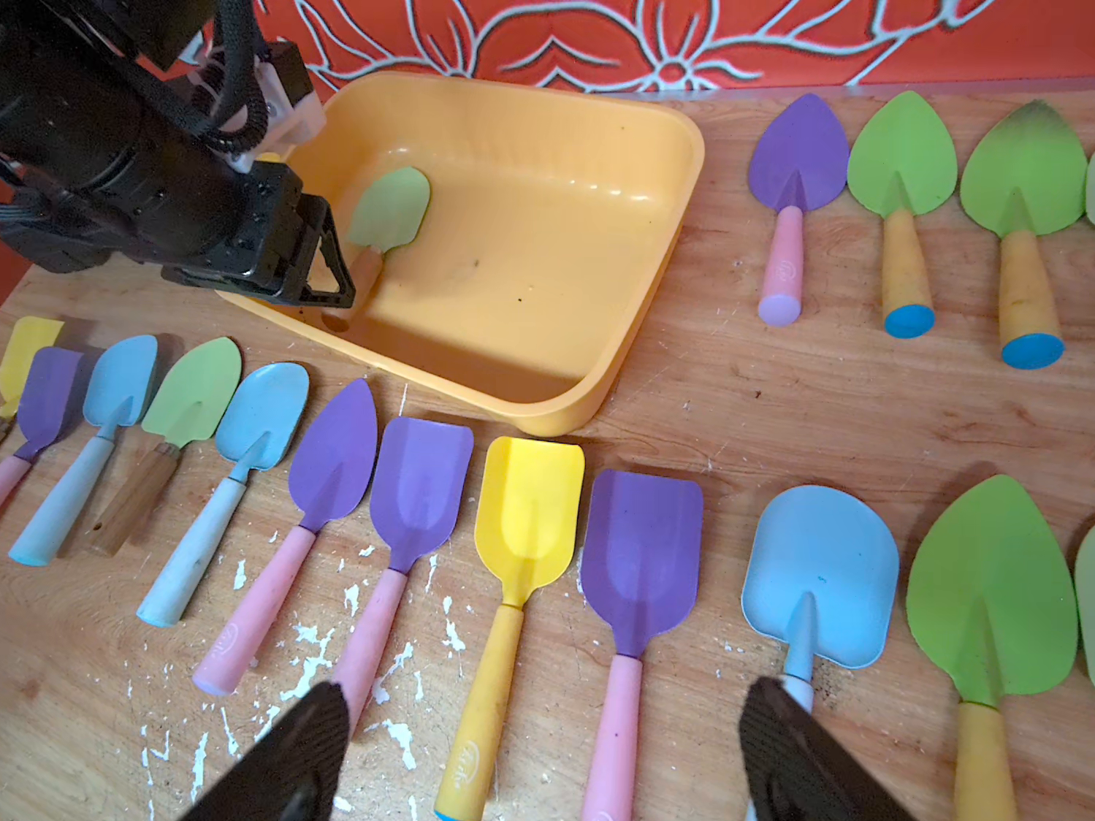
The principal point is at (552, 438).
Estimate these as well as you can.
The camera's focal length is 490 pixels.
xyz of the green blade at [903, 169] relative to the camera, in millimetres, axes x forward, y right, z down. (371, 272, -183)
